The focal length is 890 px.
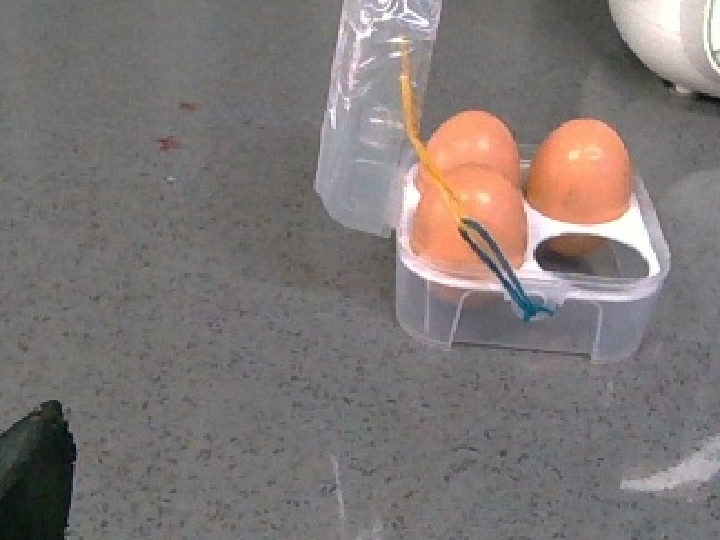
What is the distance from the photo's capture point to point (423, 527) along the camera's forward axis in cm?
26.1

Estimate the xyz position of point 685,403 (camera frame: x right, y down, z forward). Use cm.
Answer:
(11.4, 4.7, 31.3)

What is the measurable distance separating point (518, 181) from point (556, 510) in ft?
0.452

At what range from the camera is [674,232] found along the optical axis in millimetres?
412

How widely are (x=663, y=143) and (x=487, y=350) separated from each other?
22.5cm

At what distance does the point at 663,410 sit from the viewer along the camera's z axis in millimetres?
310

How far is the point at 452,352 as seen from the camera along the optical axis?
1.076 ft

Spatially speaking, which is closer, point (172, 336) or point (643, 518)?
point (643, 518)

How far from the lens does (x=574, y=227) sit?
13.62 inches

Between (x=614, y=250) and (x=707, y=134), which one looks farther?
(x=707, y=134)

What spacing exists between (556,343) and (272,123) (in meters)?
0.225

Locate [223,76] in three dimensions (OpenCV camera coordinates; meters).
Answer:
(-0.083, -0.118, 0.539)

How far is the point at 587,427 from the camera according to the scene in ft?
0.985

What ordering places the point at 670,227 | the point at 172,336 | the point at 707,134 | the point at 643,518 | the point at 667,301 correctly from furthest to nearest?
the point at 707,134 > the point at 670,227 > the point at 667,301 > the point at 172,336 > the point at 643,518

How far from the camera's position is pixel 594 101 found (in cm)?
53.4

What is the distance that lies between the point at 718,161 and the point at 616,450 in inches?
9.62

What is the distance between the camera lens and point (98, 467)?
274 millimetres

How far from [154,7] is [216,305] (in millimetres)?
378

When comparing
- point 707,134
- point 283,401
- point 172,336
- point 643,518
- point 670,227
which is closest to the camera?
point 643,518

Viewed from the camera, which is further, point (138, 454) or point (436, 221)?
point (436, 221)

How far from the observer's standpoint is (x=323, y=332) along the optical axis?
1.097 feet

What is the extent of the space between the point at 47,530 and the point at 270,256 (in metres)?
0.285

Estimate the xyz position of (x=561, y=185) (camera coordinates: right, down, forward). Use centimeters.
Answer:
(7.8, -3.3, 34.6)
